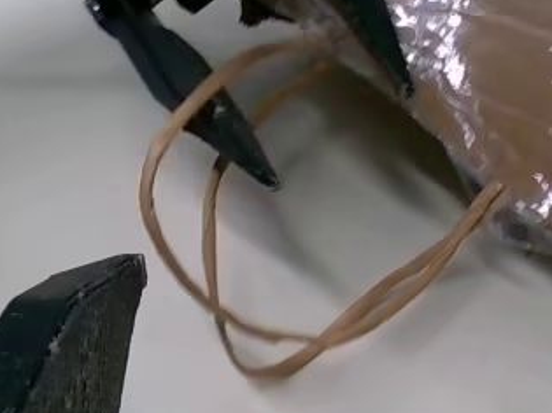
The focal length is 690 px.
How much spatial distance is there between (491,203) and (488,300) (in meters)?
0.027

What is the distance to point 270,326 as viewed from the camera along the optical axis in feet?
0.637

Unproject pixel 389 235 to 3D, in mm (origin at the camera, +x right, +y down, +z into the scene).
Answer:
(34, 9, 209)

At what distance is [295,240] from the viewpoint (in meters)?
0.212

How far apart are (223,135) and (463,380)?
0.091m

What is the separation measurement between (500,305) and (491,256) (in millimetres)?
16

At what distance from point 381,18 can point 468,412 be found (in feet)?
0.334

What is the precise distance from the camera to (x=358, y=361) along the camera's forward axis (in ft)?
0.603

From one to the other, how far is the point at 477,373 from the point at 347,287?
1.69 inches

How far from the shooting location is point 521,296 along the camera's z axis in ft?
0.618

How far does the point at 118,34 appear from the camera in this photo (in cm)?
20.3

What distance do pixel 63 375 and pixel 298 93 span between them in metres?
0.192

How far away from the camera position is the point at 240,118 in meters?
0.196

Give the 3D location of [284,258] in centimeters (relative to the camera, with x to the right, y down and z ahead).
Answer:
(0.3, 1.6, 20.9)

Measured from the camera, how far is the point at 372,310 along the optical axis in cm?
19.1

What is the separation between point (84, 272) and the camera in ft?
0.295

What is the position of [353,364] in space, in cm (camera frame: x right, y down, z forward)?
(2.0, 4.2, 18.3)

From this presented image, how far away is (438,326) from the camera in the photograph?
18.7 centimetres
